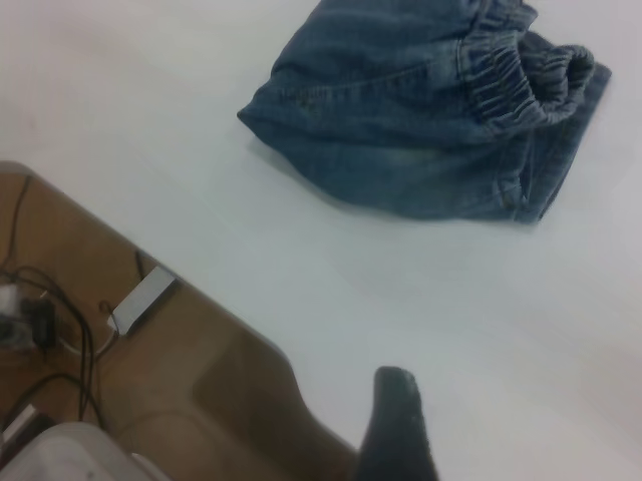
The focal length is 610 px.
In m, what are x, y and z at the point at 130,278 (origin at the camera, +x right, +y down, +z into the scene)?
(-0.154, 0.027, 0.511)

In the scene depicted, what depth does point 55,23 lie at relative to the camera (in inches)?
25.58

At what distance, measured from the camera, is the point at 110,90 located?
23.52 inches

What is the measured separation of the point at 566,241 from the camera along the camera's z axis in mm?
476

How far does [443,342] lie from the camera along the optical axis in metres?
0.450

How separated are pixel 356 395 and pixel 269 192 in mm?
187

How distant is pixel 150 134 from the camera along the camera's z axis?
56.7 centimetres

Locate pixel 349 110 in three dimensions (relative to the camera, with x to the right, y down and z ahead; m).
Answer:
(0.026, -0.105, 0.474)

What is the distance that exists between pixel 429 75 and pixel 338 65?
3.02 inches

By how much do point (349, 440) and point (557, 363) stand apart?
0.515ft

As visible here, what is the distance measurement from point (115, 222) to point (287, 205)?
0.488 feet

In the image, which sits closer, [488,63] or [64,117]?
[488,63]

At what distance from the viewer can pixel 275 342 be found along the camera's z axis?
46.4cm

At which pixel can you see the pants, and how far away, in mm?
[422, 109], 452 mm

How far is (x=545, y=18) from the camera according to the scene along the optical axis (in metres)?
0.576

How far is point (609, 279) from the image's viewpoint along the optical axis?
459mm
